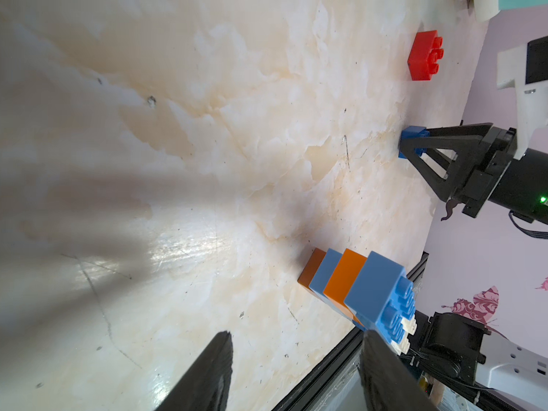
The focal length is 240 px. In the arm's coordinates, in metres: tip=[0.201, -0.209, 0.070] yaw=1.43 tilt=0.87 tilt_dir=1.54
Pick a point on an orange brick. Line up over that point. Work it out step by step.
Orange brick: pixel (353, 260)
Spot straight below the gripper: (212, 283)
Error right in the picture ≈ 0.077 m
Error up in the picture ≈ -0.008 m (measured in the arm's xy plane; from this camera angle, the point appears above the landing spot)
Picture right, in the arm's axes = (cos(yaw), sin(yaw)) = (cos(1.43), sin(1.43)) = (0.140, 0.990)
Picture up, in the arm's axes = (-sin(yaw), cos(yaw)) = (-0.990, 0.140)
Move = error right × picture right + error up × picture up = 0.077 × (0.140, 0.990) + (-0.008) × (-0.990, 0.140) = (0.019, 0.075) m
Target = tip + move = (0.201, -0.209) + (0.019, 0.075) = (0.220, -0.134) m
Distance to move = √(0.019² + 0.075²) = 0.077 m
Lined up to begin with (within 0.02 m)? 0.077 ≥ 0.02, so no
